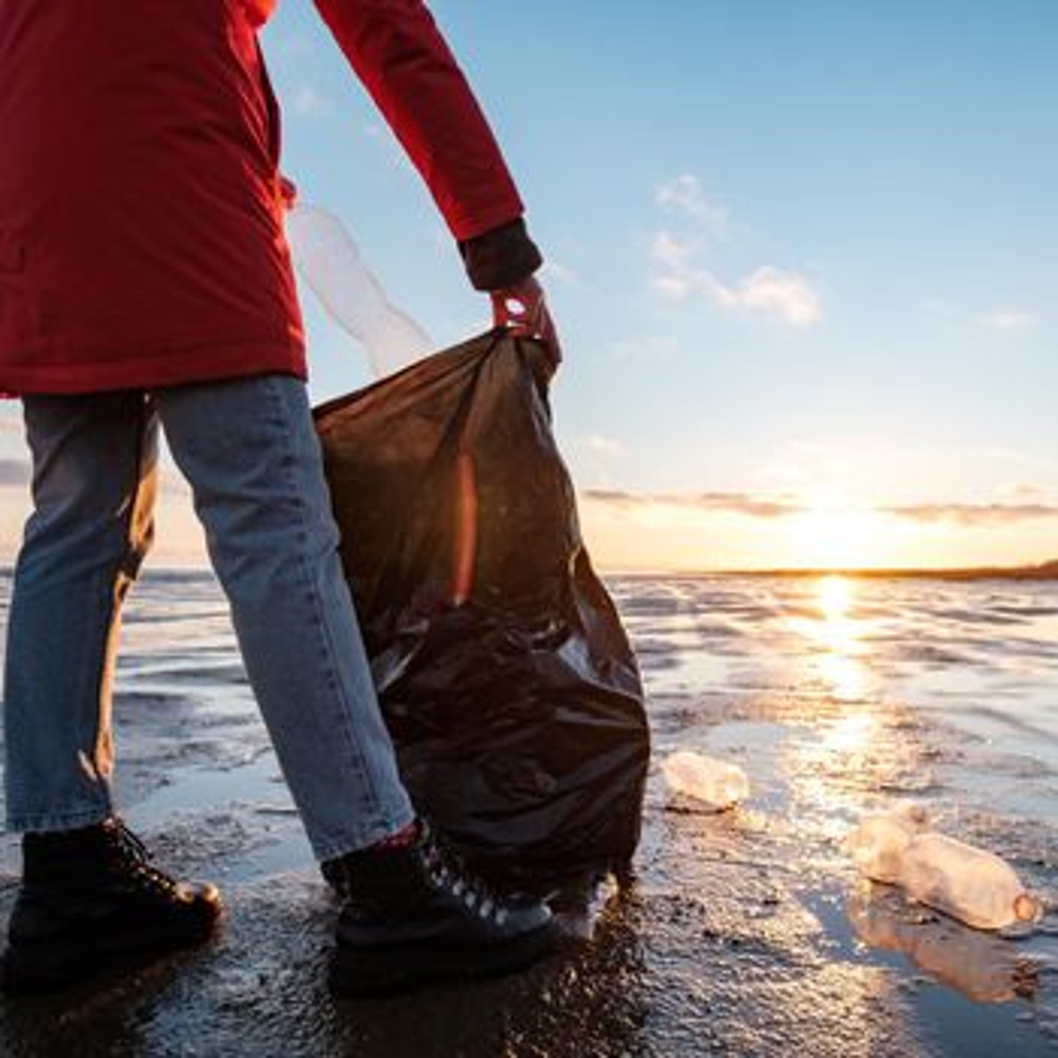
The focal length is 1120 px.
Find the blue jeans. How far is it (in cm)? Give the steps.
Position in the image: (252, 569)
Opposite edges: (101, 394), (318, 853)
Apparent size = √((318 − 101)² + (853 − 394)²) = 508 px
Physical size ≈ 55.5 cm
Depth = focal length × physical size / apparent size = 1120 × 55.5 / 508 = 122.4 cm
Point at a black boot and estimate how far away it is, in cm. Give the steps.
Position in the image: (424, 923)
Opposite edges: (343, 914), (554, 935)
Apparent size = √((554 − 343)² + (935 − 914)²) = 212 px
Physical size ≈ 22.9 cm
Depth = focal length × physical size / apparent size = 1120 × 22.9 / 212 = 121.0 cm
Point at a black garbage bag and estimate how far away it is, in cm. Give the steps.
Position in the image: (491, 618)
Opposite edges: (418, 364), (563, 884)
Apparent size = √((563 − 418)² + (884 − 364)²) = 540 px
Physical size ≈ 68.8 cm
Depth = focal length × physical size / apparent size = 1120 × 68.8 / 540 = 142.7 cm
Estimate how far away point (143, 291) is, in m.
1.15
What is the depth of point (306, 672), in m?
1.19
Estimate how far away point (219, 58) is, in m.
1.19
